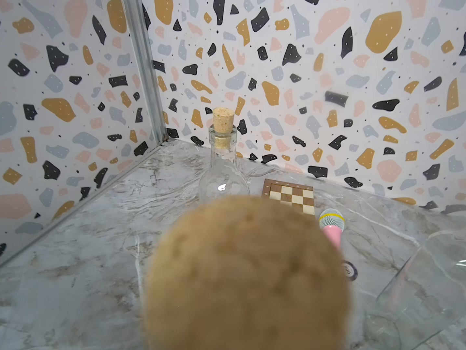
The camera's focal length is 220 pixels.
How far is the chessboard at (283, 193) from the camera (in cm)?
49.9
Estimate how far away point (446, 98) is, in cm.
44.8
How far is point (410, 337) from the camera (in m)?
0.284
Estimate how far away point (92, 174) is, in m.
0.570
